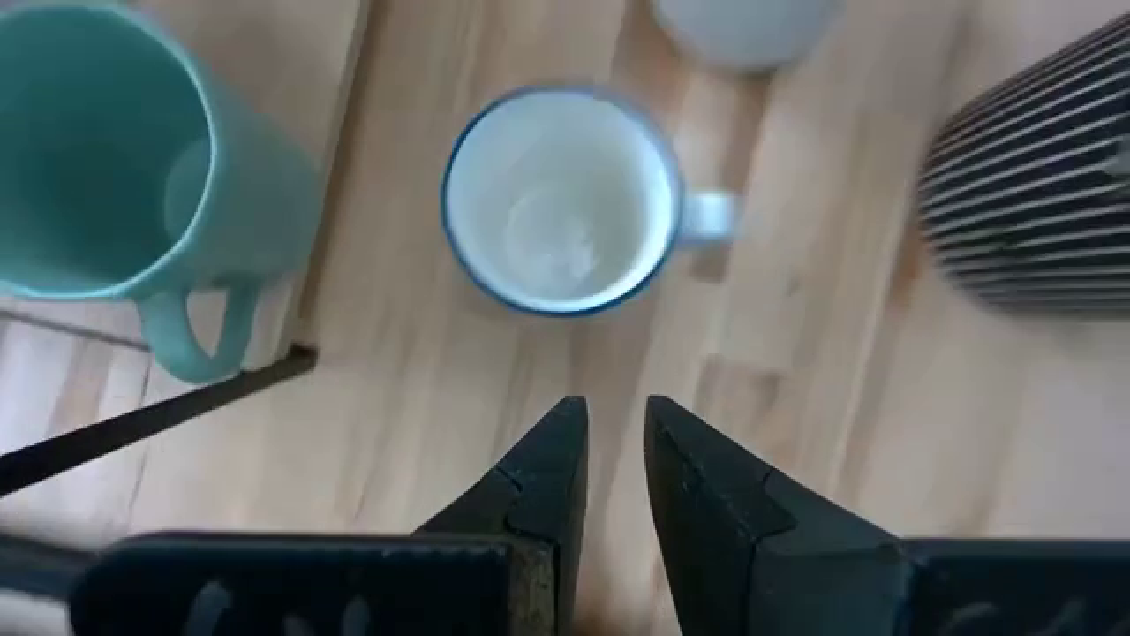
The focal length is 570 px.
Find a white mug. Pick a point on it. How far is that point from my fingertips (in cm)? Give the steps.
Where the fingertips would meet: at (621, 423), depth ~ 11.0 cm
White mug: at (564, 200), depth ~ 30.4 cm
Ahead = object depth - fingertip depth = 30.4 - 11.0 = 19.4 cm
Right of the fingertips ~ -1.2 cm
Down from the fingertips ~ -8.4 cm
Total distance = sqrt(ahead**2 + right**2 + down**2) = sqrt(19.4**2 + (-1.2)**2 + (-8.4)**2) = 21.2 cm
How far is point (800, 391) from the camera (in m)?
0.311
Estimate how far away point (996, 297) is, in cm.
29.3
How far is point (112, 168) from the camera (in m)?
0.220
